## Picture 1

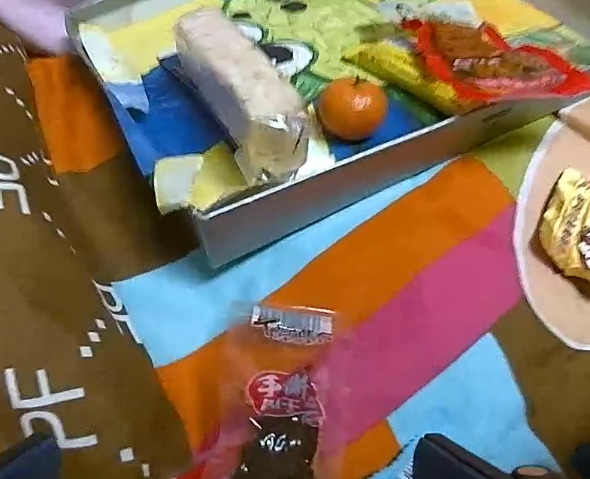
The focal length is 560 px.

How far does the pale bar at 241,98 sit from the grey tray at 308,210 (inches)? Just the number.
2.3
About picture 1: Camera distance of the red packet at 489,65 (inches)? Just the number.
11.4
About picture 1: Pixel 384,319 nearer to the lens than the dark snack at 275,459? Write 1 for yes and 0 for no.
0
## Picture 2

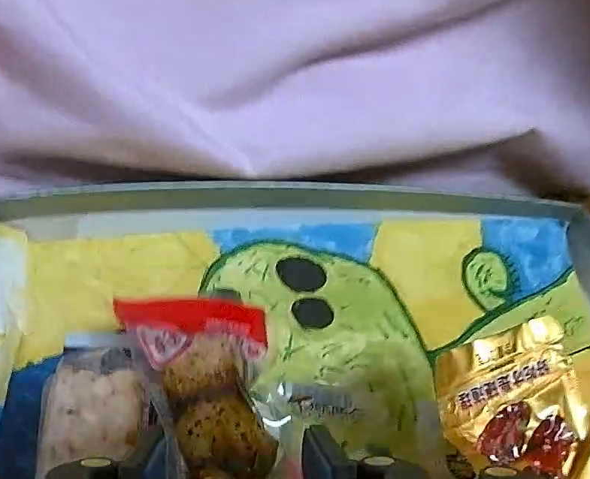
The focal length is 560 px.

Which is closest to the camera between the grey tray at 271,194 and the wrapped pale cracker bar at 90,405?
wrapped pale cracker bar
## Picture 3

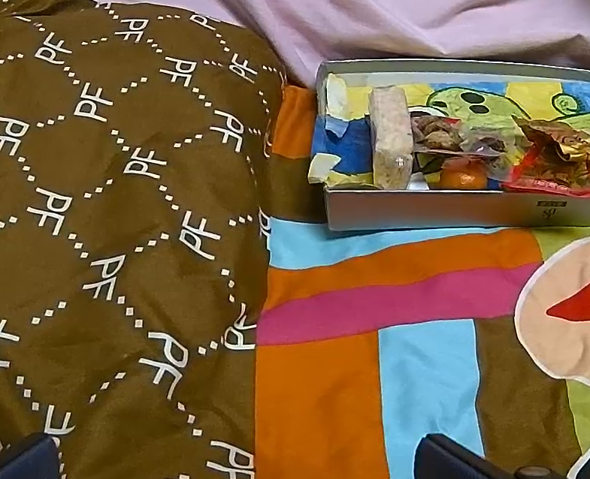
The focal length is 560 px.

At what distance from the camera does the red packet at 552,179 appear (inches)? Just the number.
15.0
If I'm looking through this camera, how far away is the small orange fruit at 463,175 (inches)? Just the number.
15.7
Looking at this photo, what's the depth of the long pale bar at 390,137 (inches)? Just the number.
15.6
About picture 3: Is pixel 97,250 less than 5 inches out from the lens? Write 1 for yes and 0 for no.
0
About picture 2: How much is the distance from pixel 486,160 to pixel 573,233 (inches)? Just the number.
2.9
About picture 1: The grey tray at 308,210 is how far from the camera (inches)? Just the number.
10.0
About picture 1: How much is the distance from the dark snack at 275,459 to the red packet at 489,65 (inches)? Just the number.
9.3
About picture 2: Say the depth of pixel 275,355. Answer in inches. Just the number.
9.4
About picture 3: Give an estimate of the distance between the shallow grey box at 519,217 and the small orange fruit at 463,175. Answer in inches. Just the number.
2.0
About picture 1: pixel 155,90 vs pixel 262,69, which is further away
pixel 155,90
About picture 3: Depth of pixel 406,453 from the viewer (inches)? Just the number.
11.0
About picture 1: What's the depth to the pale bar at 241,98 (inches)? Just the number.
9.4
